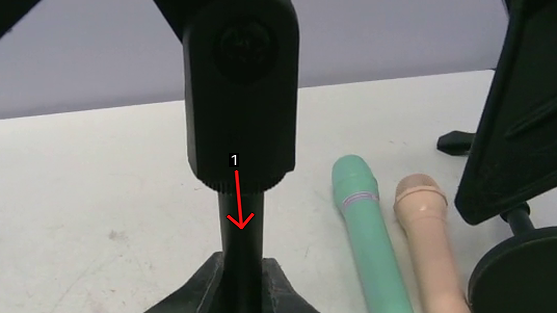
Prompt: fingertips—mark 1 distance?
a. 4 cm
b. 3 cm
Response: a.

